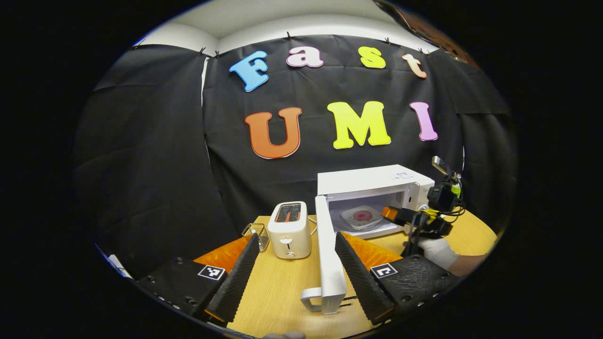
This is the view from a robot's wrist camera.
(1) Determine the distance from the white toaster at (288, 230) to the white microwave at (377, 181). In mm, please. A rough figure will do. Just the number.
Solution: 332
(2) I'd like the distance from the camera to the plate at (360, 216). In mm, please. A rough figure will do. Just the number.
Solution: 569
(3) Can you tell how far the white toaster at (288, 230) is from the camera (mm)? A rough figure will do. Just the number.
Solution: 402
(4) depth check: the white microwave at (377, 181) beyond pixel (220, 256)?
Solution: Yep
